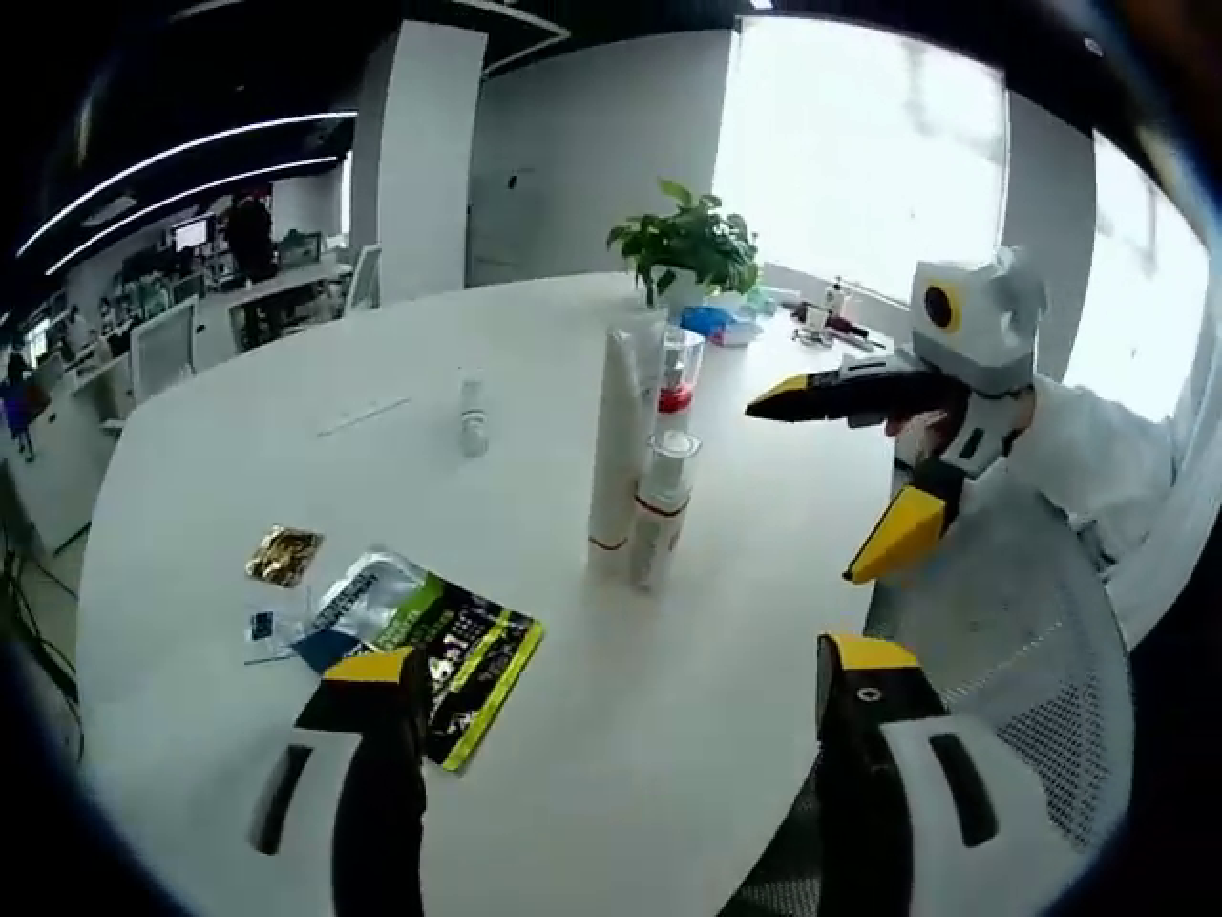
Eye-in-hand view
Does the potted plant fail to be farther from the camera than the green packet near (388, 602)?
no

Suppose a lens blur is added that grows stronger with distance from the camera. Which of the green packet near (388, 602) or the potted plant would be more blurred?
the potted plant

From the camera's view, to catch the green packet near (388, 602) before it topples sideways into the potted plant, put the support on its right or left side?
right

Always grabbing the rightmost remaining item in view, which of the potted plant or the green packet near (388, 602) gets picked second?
the green packet

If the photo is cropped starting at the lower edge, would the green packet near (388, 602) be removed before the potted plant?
yes

